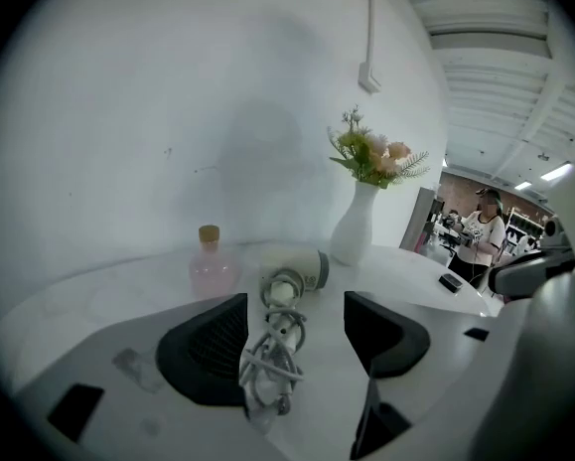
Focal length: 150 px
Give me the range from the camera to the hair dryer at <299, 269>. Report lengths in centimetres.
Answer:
23.5
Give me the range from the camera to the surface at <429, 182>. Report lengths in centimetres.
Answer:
99.9
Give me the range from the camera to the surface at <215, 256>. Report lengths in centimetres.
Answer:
21.8
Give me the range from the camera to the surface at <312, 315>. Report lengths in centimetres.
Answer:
22.2
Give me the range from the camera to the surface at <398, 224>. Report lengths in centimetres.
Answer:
92.3
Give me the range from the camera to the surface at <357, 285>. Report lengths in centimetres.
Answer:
29.3
